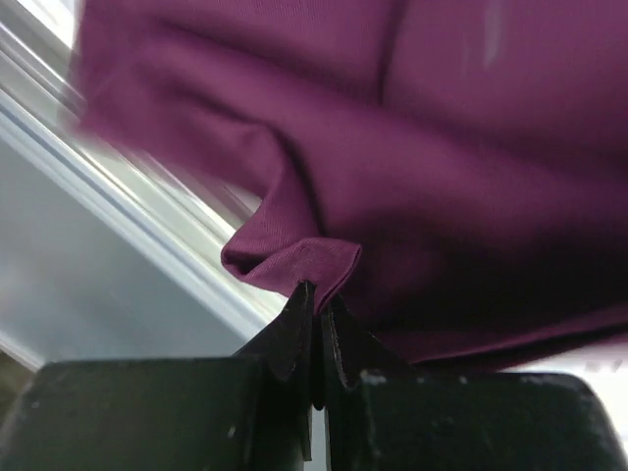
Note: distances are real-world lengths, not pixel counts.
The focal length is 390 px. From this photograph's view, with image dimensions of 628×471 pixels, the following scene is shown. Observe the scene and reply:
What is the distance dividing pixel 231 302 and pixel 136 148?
0.14 metres

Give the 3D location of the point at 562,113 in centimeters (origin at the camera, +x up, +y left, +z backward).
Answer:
(4.7, -8.9, -14.1)

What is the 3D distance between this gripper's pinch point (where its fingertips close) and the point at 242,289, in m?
0.15

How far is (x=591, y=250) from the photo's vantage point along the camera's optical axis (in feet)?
0.53

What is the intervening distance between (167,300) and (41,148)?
0.15 metres

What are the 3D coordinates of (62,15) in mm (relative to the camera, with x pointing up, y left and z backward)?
(115, 132, -195)

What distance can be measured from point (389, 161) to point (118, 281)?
0.28m

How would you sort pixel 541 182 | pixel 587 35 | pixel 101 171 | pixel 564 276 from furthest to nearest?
pixel 101 171 → pixel 564 276 → pixel 541 182 → pixel 587 35

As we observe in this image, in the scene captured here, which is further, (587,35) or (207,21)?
(207,21)

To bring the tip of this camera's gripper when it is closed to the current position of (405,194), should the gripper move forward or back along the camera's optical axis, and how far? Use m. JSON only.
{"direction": "forward", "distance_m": 0.021}

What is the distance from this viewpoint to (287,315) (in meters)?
0.10

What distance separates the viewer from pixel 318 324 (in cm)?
10.2

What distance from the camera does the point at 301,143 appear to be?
0.17 m

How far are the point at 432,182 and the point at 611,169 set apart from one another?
0.07 metres

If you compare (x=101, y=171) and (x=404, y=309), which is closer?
(x=404, y=309)

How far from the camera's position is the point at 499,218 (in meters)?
0.16

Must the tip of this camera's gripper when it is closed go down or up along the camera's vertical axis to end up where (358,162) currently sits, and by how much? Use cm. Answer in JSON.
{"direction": "up", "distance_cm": 5.3}

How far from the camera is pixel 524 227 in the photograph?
162mm

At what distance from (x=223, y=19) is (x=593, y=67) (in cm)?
14.2

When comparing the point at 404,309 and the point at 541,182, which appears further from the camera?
the point at 404,309

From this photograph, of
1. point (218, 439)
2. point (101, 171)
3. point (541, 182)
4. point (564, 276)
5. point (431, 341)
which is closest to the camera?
point (218, 439)

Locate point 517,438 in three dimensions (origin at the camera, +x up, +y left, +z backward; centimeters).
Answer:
(-1.5, -1.5, -3.0)

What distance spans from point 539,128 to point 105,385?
0.533 feet

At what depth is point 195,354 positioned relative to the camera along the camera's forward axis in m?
0.38

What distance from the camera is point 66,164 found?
10.43 inches

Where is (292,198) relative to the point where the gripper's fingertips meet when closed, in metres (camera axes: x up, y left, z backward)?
(0.037, 0.012, -0.026)

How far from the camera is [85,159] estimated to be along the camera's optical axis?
25.5 centimetres
